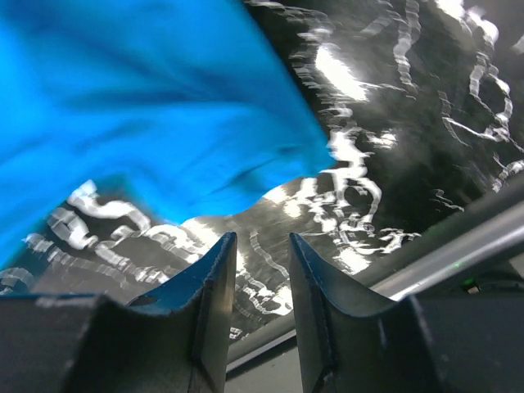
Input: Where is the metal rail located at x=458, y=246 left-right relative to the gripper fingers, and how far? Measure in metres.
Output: right: 0.151 metres
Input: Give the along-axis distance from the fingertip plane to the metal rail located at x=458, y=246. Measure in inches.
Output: 1.9 inches
